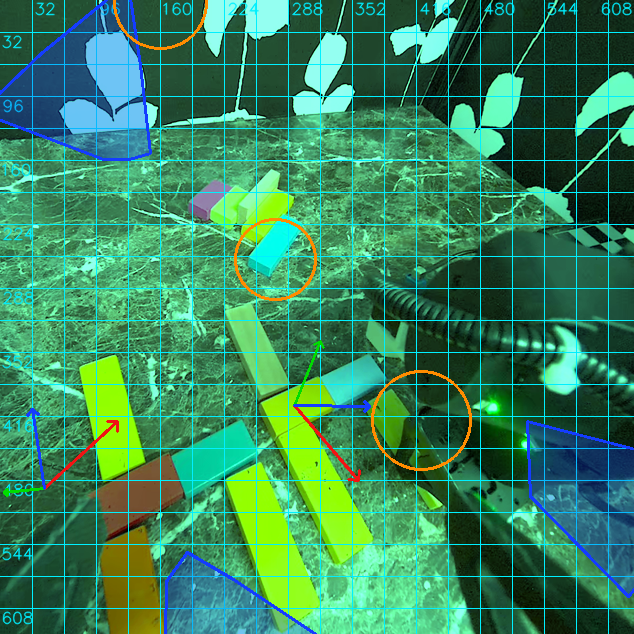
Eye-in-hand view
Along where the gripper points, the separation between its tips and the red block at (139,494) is 4.0 inches.
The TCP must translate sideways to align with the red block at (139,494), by 3.5 inches left.
